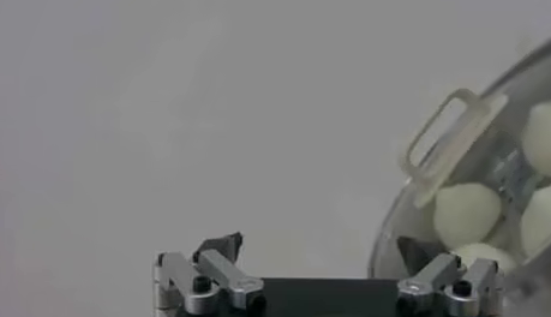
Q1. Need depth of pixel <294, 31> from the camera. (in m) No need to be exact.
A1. The camera is 0.61 m from pixel <294, 31>.

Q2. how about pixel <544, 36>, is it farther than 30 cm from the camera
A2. Yes

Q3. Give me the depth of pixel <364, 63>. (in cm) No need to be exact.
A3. Maybe 62 cm.

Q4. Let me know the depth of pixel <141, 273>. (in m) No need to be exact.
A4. The depth is 0.61 m.

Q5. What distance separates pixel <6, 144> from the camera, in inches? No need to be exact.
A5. Roughly 24 in.

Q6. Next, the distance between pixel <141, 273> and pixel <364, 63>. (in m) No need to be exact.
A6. roughly 0.47 m

